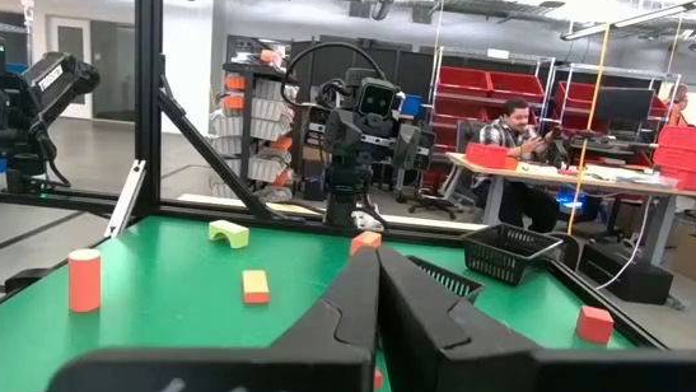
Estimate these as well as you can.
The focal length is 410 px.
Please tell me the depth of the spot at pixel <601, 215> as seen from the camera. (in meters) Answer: 4.007 m
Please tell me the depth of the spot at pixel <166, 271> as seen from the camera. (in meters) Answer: 0.538 m
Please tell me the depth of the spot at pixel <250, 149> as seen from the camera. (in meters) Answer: 2.874 m
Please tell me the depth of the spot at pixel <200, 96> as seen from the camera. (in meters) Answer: 4.816 m
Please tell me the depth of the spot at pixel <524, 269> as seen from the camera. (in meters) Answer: 0.604 m
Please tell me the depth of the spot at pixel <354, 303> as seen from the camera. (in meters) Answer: 0.071 m
